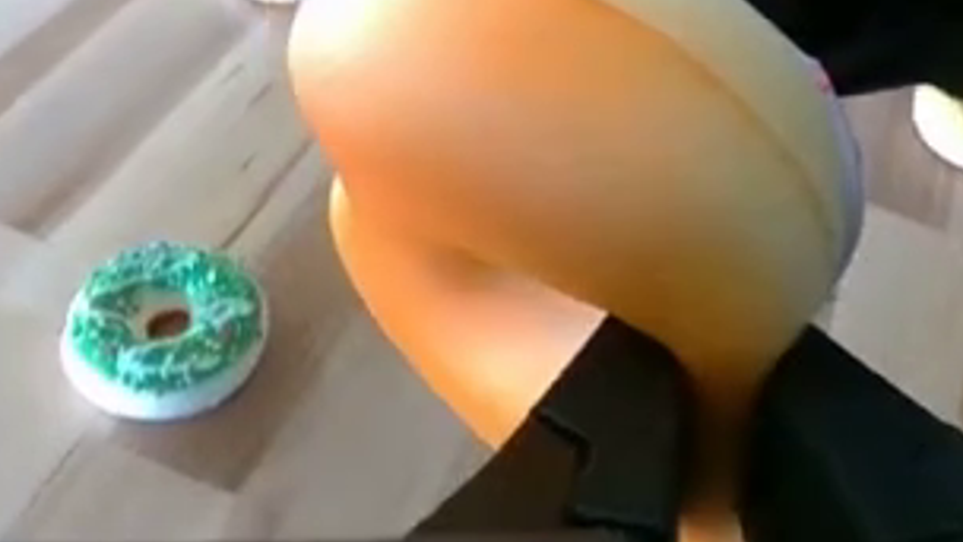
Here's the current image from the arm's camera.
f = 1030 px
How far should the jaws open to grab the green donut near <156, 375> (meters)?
0.049m
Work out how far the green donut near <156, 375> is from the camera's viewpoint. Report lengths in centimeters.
25.9cm
